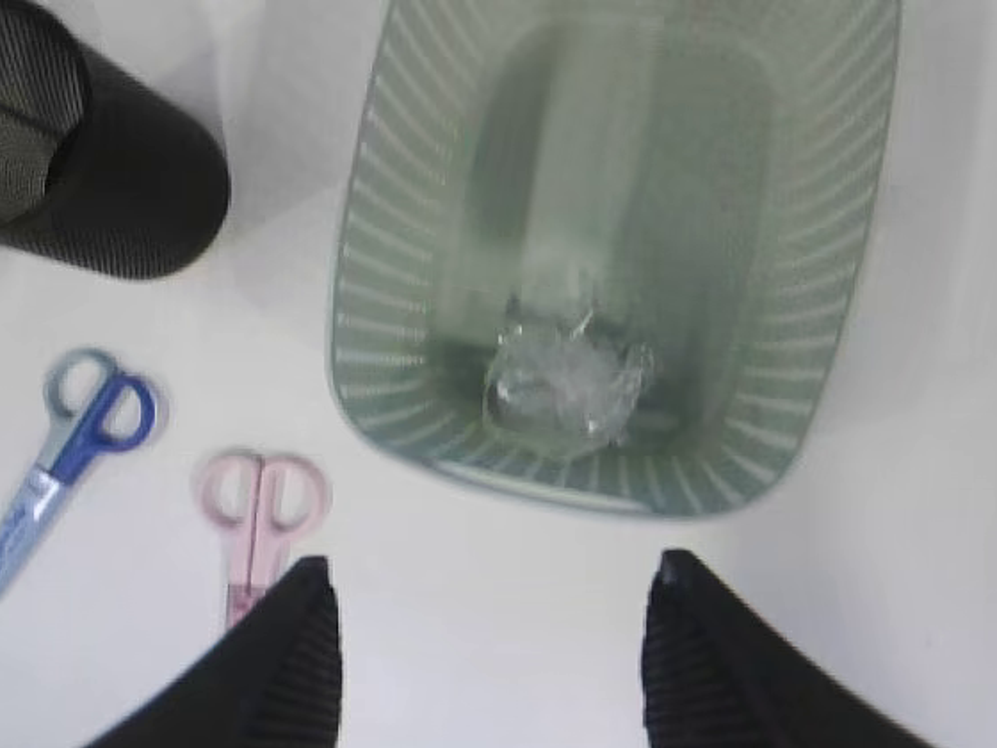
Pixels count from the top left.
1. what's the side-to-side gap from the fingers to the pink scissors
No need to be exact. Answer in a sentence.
The left-right offset of the pink scissors with respect to the end effector is 92 millimeters left.
